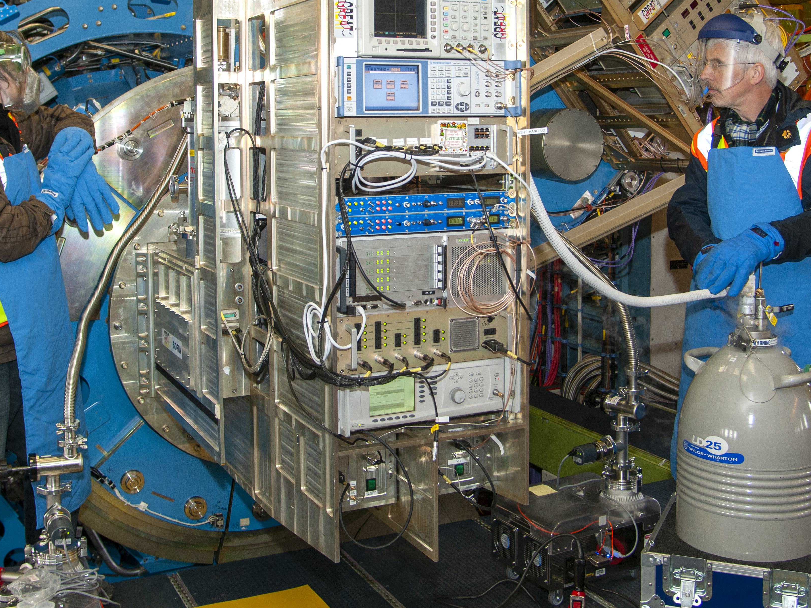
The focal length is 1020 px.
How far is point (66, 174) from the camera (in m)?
2.665
